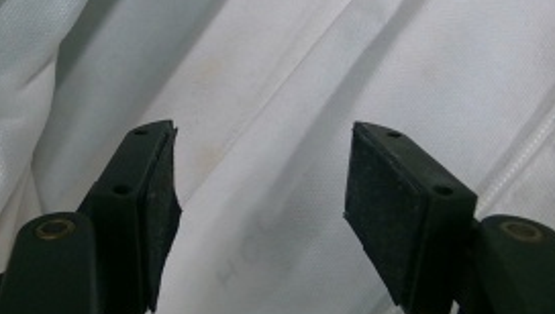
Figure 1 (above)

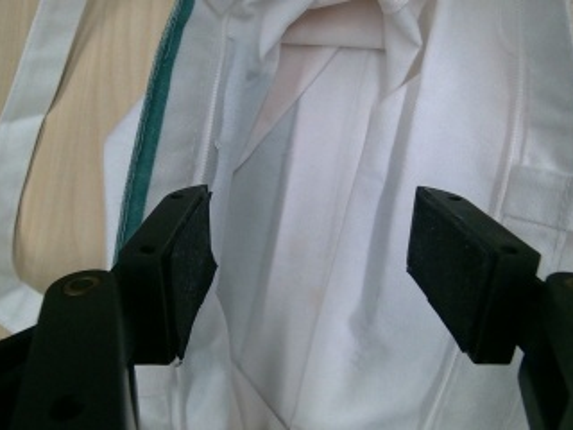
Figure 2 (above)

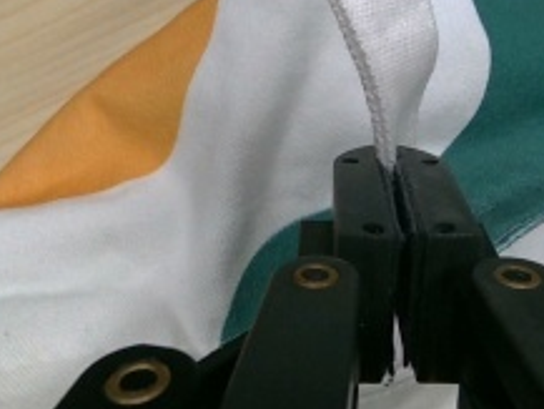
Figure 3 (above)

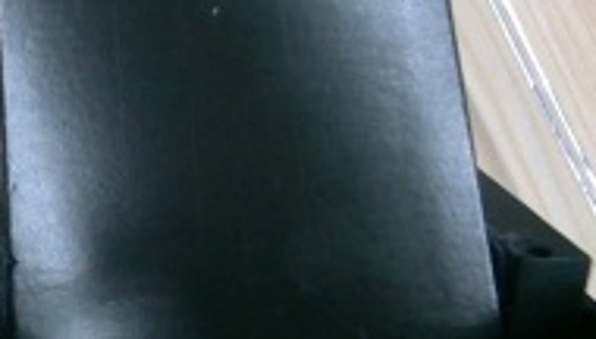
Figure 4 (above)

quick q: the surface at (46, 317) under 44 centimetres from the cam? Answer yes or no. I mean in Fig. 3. yes
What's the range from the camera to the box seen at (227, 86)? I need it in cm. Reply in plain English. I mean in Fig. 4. Measured from the camera, the box seen at (227, 86) is 7.7 centimetres away.
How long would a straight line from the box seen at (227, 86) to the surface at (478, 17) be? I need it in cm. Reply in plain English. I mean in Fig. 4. The 3D distance between the box seen at (227, 86) and the surface at (478, 17) comes to 21.7 centimetres.
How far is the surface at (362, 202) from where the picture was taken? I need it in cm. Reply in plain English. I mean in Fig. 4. The range from the camera to the surface at (362, 202) is 7.8 centimetres.
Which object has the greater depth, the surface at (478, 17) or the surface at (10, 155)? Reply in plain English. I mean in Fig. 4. In terms of distance to the camera, between the surface at (478, 17) and the surface at (10, 155) the larger belongs to the surface at (478, 17).
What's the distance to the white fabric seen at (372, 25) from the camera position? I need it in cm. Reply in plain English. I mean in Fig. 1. The white fabric seen at (372, 25) has a depth from the camera of 15.4 centimetres.
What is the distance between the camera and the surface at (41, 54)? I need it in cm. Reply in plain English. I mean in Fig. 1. Looking through the camera, the surface at (41, 54) is about 12.0 centimetres away.
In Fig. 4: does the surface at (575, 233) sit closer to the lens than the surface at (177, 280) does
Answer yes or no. no
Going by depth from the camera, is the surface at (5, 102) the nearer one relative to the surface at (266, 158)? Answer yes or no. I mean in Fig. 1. yes
